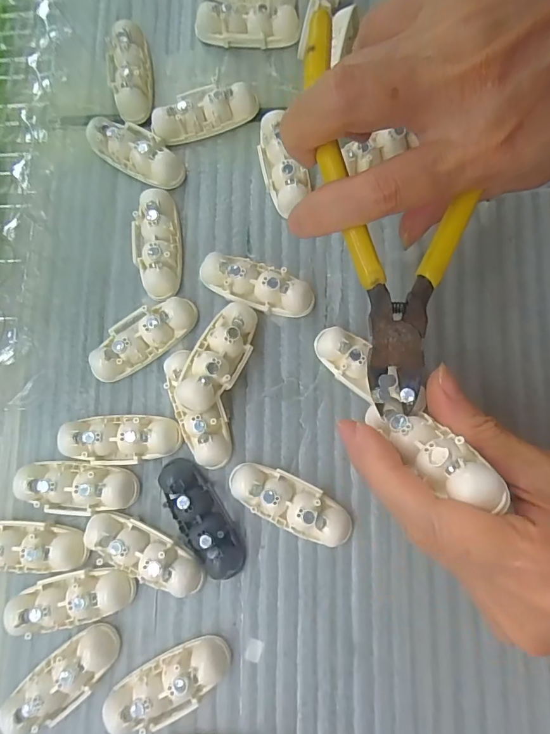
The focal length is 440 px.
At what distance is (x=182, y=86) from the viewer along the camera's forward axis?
27.2 cm

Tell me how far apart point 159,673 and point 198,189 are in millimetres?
255

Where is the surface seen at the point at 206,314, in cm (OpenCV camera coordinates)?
(-3.8, -3.0, 24.8)

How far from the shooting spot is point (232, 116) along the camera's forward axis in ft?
0.85

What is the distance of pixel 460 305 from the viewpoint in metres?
0.23

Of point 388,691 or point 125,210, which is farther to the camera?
point 125,210

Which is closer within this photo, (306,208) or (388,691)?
(306,208)

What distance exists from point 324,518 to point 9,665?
17.5 centimetres

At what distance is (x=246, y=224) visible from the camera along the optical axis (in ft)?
0.83

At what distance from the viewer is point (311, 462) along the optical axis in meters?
0.23

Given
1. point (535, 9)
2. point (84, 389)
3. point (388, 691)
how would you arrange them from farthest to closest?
1. point (84, 389)
2. point (388, 691)
3. point (535, 9)

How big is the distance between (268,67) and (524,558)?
0.939 ft

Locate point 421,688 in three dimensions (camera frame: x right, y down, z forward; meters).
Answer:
(0.069, 0.151, 0.209)

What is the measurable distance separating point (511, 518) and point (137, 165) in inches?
9.92

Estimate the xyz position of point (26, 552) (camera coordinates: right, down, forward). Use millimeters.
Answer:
(-120, 90, 215)

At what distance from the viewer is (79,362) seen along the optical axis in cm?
24.8

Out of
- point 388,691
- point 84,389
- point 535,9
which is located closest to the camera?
point 535,9

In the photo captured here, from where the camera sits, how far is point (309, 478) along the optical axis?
22.7 centimetres

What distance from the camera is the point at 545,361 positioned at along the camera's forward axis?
0.23m

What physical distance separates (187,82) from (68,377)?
7.57 inches

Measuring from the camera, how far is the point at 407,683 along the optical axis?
0.21 metres

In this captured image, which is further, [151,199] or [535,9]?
[151,199]

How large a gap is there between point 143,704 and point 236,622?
0.170ft
